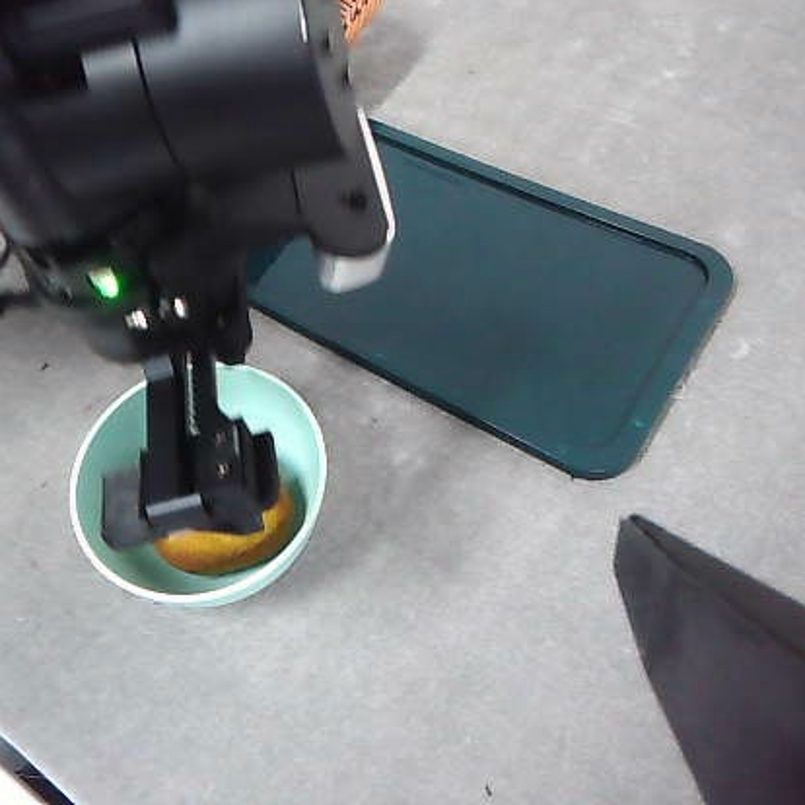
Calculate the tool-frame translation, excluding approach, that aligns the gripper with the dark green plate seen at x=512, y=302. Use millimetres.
Move the gripper 123 mm to the right and 89 mm down.

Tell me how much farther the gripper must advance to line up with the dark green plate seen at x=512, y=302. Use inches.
About 14.3 in along the axis.

